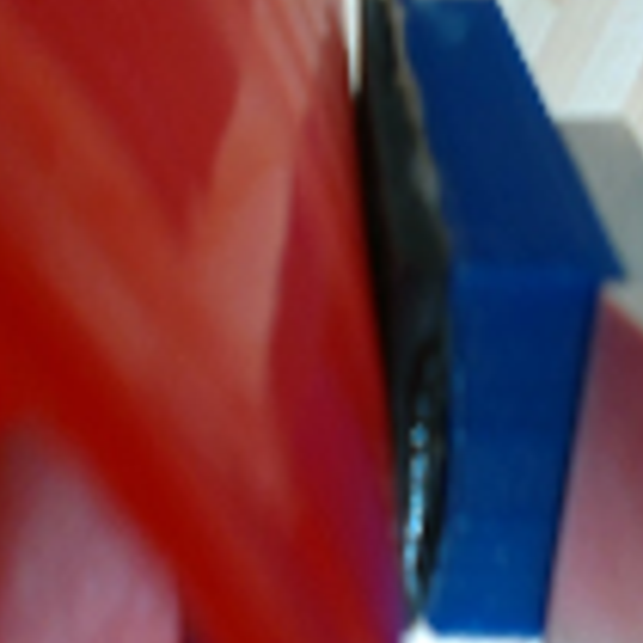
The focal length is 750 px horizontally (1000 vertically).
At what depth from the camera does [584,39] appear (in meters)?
0.422

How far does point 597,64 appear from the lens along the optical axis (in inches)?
16.95

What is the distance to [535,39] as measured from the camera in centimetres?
41.3

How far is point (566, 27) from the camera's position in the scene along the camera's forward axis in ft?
1.363

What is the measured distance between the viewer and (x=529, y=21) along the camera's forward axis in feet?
1.337

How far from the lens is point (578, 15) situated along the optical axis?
41.4 centimetres
